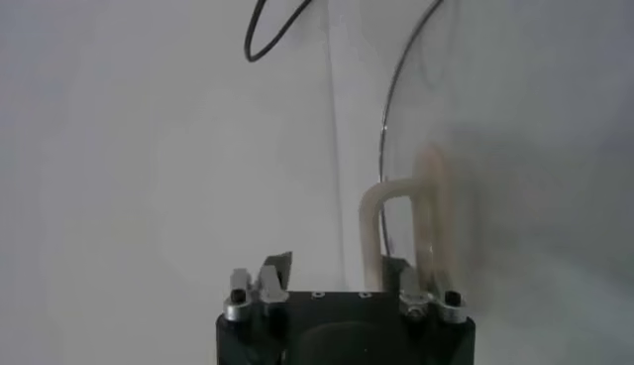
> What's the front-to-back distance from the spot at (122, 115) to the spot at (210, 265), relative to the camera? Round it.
Around 8 centimeters, I think.
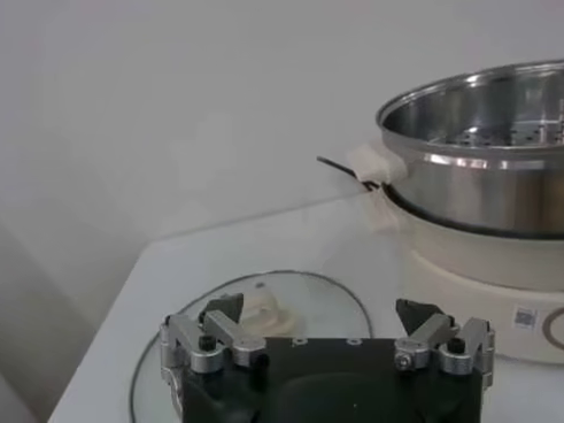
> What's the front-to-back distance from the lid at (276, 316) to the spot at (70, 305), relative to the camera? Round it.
Around 37 centimeters, I think.
